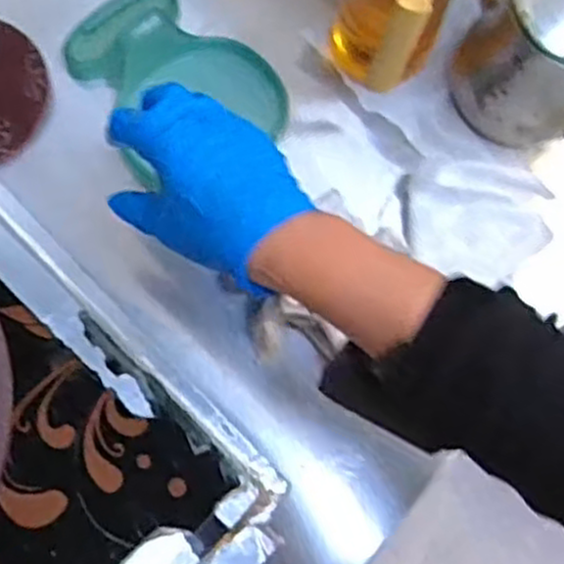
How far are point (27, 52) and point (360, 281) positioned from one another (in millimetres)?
336

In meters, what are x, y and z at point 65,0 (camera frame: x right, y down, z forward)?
(-0.181, -0.235, 0.608)

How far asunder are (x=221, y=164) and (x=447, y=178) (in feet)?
0.672

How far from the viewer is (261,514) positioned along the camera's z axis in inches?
19.81

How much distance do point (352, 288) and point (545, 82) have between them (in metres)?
0.229

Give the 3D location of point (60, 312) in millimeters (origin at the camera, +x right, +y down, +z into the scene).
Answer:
(-150, 20, 510)

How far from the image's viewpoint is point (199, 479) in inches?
19.67

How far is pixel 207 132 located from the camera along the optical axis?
1.317 feet

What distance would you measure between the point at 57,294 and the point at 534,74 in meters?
0.345

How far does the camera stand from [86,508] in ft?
1.610

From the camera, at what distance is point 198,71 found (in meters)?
0.546

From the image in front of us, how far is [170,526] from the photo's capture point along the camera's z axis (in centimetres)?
49.0

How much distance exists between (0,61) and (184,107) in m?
0.218

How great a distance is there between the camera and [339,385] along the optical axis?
41.1 cm

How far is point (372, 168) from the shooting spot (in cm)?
56.8

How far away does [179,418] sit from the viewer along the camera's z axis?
507 millimetres

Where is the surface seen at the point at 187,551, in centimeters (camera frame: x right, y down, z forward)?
(-6.0, 16.5, 48.9)

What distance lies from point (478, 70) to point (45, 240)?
324 millimetres
